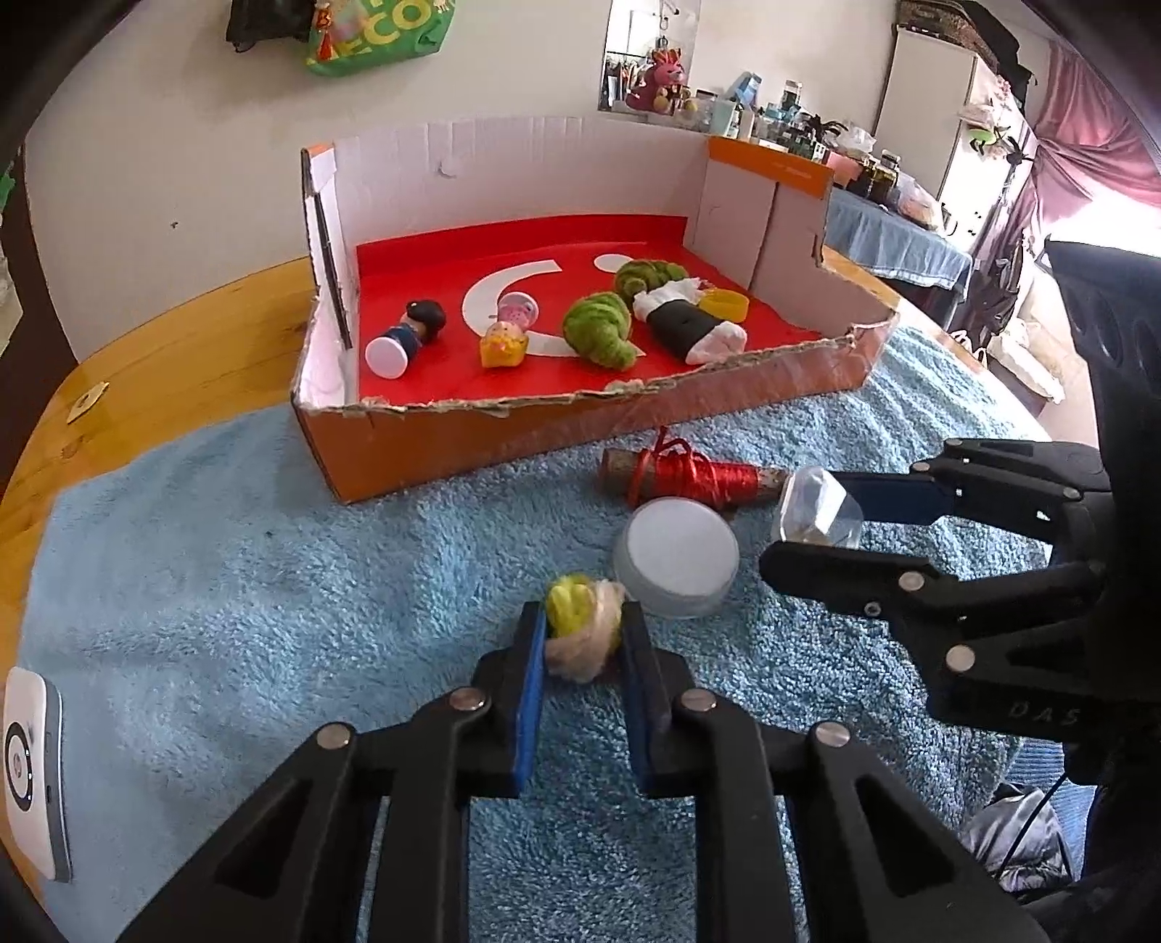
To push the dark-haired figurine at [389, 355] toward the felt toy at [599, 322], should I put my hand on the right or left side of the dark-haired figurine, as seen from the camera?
left
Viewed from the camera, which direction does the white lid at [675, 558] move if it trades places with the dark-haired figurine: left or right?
left
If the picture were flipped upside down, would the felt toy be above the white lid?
no
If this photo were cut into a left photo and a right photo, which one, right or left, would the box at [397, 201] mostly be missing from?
right
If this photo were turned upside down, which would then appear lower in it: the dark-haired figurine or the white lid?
the dark-haired figurine
